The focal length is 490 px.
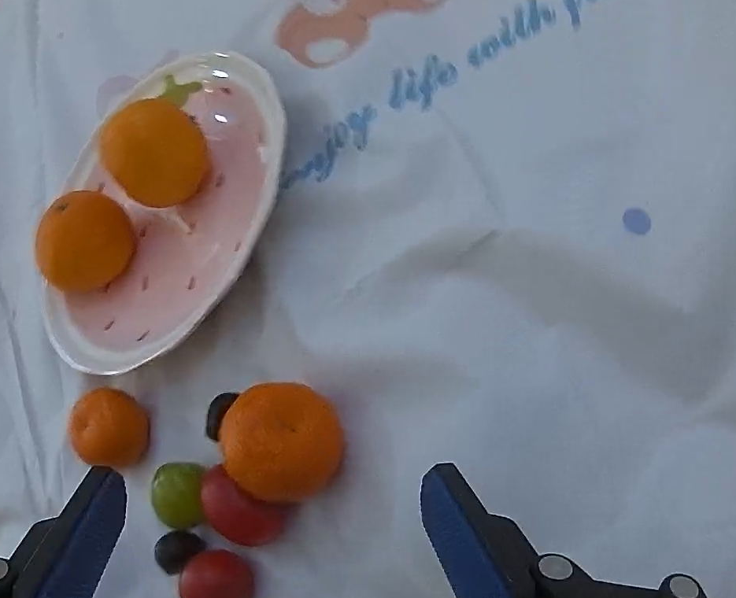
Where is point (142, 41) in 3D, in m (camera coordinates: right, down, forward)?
(-0.166, -0.211, 0.317)

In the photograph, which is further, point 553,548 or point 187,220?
point 187,220

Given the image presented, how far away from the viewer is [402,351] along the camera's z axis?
17.4cm

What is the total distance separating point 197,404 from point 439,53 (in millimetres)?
197

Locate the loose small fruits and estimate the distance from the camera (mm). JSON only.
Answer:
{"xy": [215, 524], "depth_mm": 173}

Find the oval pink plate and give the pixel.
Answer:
[205, 286]

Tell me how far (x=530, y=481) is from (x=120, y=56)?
40.3 cm

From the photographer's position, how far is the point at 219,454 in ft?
0.661

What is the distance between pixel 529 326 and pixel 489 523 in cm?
8.2

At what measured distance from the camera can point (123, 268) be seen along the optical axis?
268 millimetres

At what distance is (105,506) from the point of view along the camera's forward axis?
89 millimetres

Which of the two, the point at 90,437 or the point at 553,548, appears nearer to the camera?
the point at 553,548

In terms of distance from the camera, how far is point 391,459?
0.164m

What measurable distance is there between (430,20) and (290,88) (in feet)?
0.261

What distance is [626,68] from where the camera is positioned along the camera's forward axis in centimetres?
15.7

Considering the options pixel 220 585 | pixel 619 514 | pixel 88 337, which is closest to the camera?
pixel 619 514

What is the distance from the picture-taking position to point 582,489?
0.441ft

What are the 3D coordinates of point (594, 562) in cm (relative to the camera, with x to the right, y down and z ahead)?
(7.5, 7.8, 12.4)

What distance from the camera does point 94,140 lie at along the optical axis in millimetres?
290
